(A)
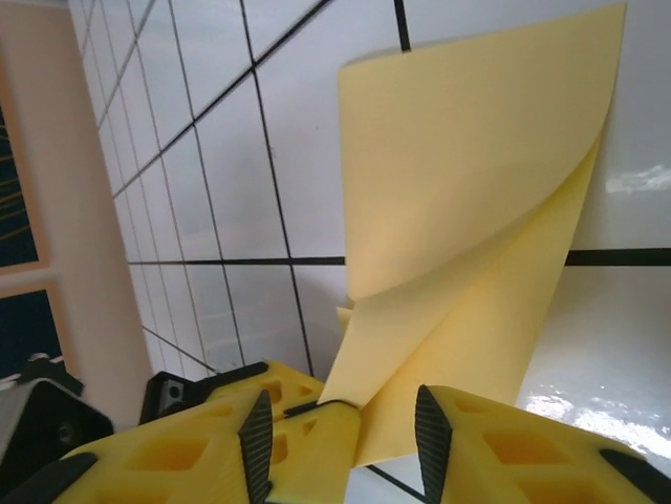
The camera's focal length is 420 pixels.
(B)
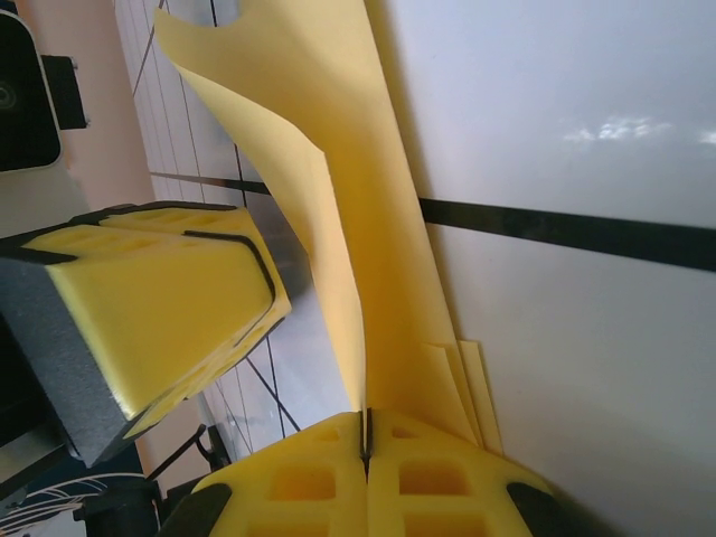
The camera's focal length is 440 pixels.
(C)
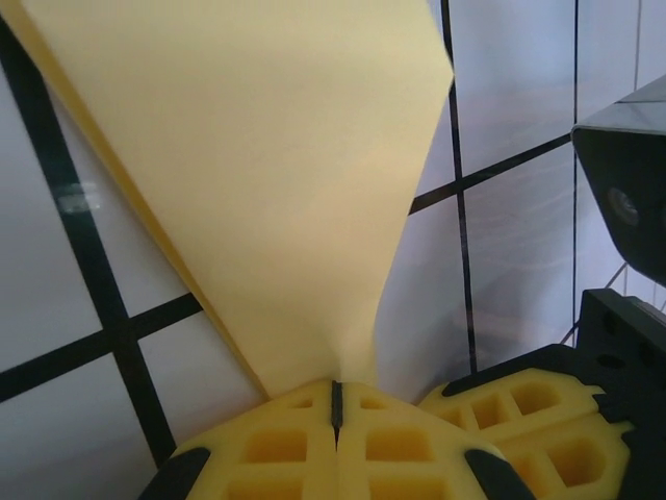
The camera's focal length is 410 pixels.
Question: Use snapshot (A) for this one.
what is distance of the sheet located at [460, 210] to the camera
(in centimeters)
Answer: 12.6 cm.

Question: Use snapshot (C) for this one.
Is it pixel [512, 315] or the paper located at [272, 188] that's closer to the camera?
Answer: The paper located at [272, 188].

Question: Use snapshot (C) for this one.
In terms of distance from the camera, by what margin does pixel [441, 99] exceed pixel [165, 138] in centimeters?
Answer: 4.9 cm.

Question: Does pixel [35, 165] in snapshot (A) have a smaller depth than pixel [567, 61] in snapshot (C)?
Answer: No.

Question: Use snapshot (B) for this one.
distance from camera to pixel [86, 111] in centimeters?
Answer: 59.5 cm.

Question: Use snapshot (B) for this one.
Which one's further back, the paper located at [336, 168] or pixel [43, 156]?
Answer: Pixel [43, 156].

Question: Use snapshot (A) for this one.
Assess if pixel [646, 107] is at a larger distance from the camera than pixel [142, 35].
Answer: No.

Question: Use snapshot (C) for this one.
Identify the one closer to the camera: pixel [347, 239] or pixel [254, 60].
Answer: Pixel [254, 60].

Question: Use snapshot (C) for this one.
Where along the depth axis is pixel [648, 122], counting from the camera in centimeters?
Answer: 8.1 cm.

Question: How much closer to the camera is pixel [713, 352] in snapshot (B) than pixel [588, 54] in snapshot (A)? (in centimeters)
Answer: 5.0 cm.

